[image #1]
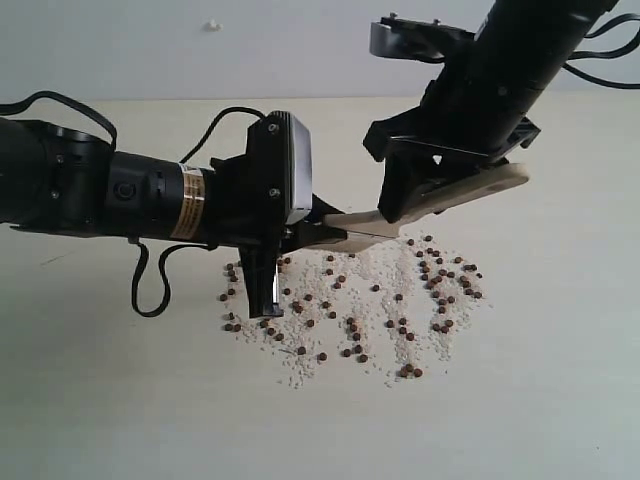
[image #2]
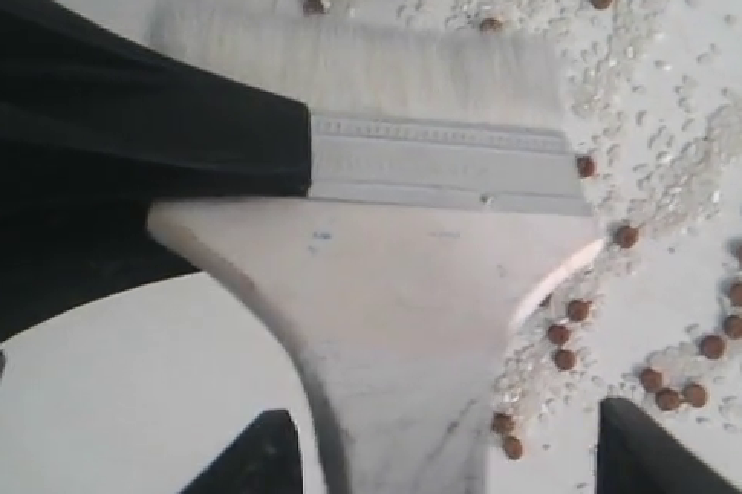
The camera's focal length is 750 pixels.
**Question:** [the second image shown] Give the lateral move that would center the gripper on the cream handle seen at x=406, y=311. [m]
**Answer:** Left: 0.006 m.

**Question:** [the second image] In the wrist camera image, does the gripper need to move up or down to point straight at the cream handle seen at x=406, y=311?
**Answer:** Up.

